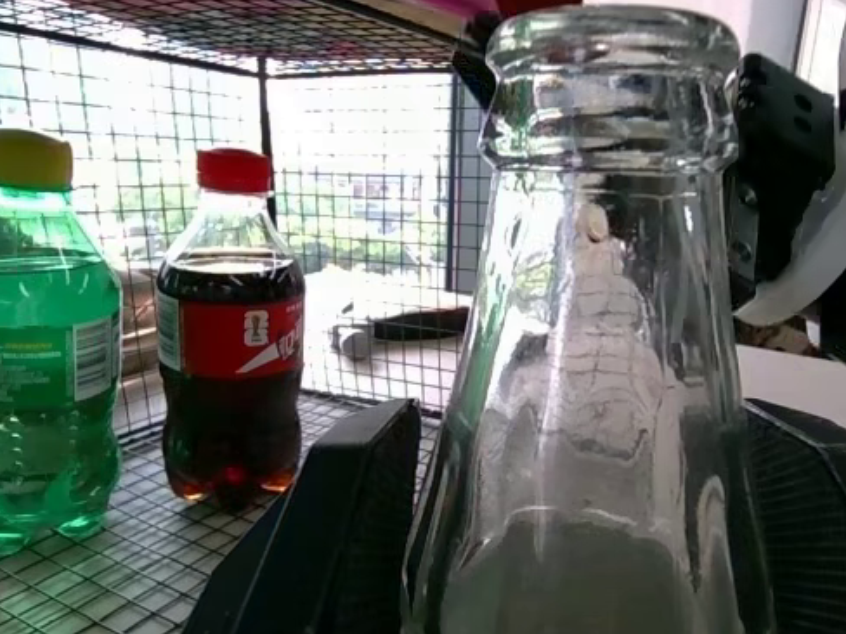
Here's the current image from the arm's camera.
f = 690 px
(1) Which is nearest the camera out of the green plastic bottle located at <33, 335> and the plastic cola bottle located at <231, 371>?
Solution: The green plastic bottle.
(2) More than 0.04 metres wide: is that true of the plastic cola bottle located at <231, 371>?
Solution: Yes.
